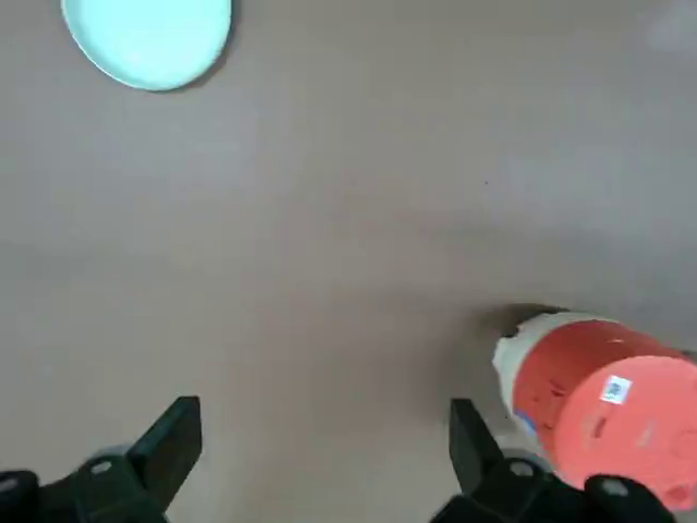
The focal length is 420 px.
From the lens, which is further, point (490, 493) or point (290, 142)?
point (290, 142)

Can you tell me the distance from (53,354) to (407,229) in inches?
20.13

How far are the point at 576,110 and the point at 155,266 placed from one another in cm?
58.2

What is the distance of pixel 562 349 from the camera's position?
461mm

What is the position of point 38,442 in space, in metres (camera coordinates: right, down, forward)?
(-0.446, 0.251, 0.599)

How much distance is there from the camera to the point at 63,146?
522 millimetres

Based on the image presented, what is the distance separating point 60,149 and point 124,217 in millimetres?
110

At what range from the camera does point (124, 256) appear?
0.551m

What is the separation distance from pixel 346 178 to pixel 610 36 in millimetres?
370

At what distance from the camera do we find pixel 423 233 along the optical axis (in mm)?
559

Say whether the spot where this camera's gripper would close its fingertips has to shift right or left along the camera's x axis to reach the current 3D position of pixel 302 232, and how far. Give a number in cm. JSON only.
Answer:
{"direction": "left", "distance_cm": 5.5}

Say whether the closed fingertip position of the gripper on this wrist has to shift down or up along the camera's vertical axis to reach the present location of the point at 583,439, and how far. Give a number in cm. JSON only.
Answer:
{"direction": "down", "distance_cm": 12.0}

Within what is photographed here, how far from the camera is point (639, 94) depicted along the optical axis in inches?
21.02

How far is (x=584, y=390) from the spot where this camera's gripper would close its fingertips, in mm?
352

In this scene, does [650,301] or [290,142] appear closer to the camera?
[290,142]

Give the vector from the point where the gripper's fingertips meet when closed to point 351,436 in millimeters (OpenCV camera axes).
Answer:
(9, 195, 458)

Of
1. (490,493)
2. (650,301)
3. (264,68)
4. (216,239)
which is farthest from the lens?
(650,301)

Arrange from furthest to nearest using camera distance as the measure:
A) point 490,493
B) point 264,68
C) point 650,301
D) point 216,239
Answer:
point 650,301 > point 216,239 > point 264,68 > point 490,493

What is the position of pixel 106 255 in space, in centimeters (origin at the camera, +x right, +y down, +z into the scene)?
(-32.0, -1.6, 55.0)

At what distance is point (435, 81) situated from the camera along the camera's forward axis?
522mm

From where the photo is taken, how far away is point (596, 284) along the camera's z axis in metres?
0.582

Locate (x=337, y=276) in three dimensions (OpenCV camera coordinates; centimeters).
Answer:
(-1.8, 1.2, 56.6)

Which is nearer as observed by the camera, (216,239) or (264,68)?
(264,68)

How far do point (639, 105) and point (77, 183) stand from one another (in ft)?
2.373

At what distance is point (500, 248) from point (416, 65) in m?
0.258

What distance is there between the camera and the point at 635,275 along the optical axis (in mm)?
581

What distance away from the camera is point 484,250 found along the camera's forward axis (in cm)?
56.7
